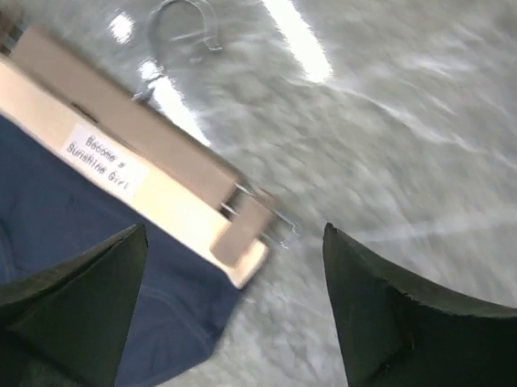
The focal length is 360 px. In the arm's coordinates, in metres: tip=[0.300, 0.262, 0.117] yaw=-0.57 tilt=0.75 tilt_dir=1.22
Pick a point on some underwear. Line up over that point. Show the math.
Underwear: at (24, 214)
Spot straight below the gripper: (270, 194)
Offset right in the image ≈ -0.203 m
Offset up in the image ≈ -0.021 m
Image right, in the arm's axes = (cos(yaw), sin(yaw)) = (cos(-0.57), sin(-0.57)) = (0.842, -0.540)
Image up, in the arm's axes = (-sin(yaw), cos(yaw)) = (0.540, 0.842)
Move = offset right · image right + offset up · image up = -0.203 · (0.842, -0.540) + (-0.021) · (0.540, 0.842) = (-0.182, 0.092) m
Goal = tip + move = (0.300, 0.262) + (-0.182, 0.092) = (0.118, 0.354) m
Length of the move = √((-0.182)² + 0.092²) = 0.204 m
Lined up already (within 0.02 m)? 0.204 ≥ 0.02, so no
